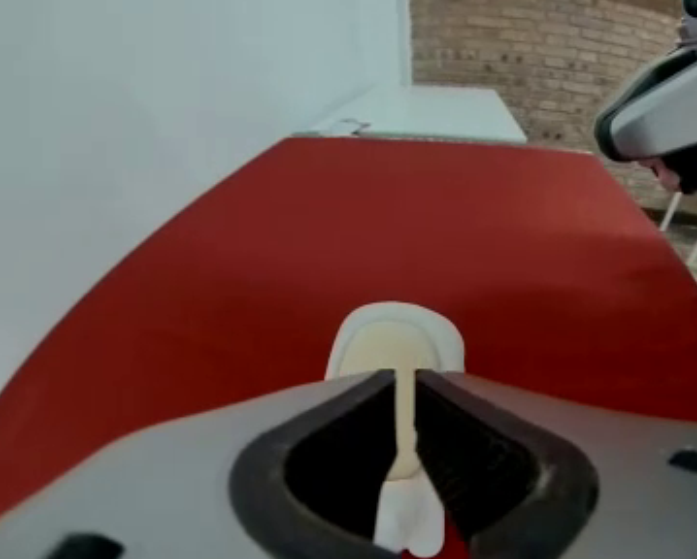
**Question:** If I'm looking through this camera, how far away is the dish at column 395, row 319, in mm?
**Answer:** Looks like 189 millimeters.

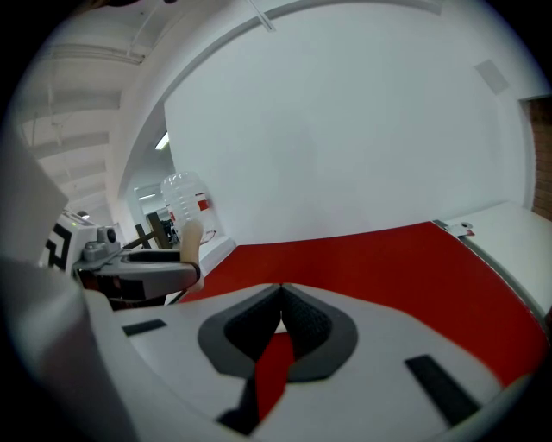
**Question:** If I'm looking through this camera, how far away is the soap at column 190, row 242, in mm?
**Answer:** Looks like 132 millimeters.

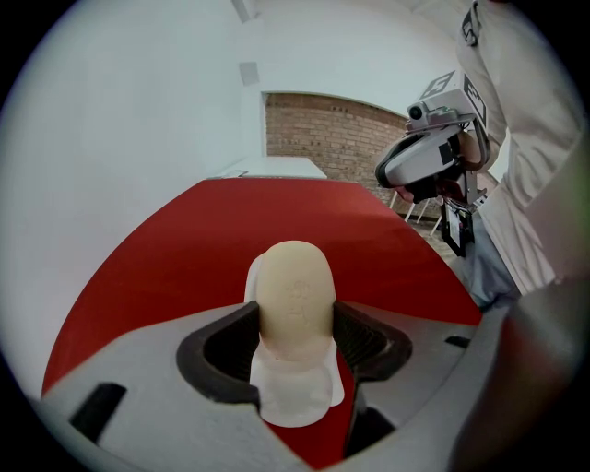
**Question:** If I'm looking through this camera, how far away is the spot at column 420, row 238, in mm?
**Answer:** Looks like 296 millimeters.

